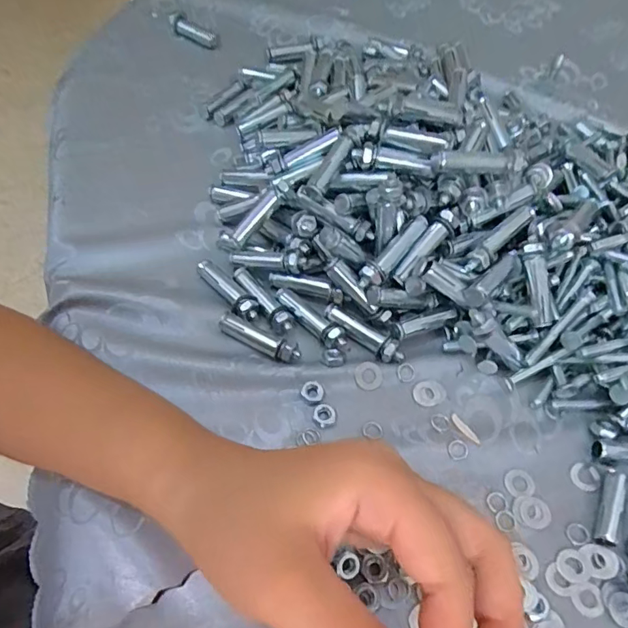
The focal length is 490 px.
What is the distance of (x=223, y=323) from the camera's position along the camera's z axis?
303 millimetres

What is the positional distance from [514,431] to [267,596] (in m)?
0.204

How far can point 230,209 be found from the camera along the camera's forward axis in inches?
14.17

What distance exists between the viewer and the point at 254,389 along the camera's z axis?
0.284 meters

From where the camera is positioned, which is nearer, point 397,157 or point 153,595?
point 153,595

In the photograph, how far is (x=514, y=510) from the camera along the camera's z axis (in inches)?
10.19

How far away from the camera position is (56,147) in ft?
1.292

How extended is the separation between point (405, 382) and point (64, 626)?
223mm

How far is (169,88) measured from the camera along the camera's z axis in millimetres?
450

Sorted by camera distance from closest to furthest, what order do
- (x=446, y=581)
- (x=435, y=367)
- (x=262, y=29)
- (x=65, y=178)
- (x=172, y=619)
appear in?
1. (x=446, y=581)
2. (x=172, y=619)
3. (x=435, y=367)
4. (x=65, y=178)
5. (x=262, y=29)

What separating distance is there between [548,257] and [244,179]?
0.207 meters

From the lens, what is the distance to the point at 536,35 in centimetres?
53.6

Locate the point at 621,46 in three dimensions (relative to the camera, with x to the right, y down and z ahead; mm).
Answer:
(288, -247, 529)

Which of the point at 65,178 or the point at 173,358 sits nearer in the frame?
the point at 173,358

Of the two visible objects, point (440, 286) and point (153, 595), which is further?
point (440, 286)

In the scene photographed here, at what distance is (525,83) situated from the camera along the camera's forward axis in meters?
0.489

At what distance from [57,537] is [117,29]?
0.462m

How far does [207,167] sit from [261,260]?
112 mm

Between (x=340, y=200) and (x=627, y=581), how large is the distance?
0.261 m

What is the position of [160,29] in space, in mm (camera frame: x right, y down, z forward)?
(-147, -260, 492)

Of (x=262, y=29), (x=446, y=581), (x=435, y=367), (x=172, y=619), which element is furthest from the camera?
(x=262, y=29)

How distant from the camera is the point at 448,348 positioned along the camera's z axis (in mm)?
306

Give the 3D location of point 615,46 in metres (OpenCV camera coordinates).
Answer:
(0.283, -0.247, 0.529)
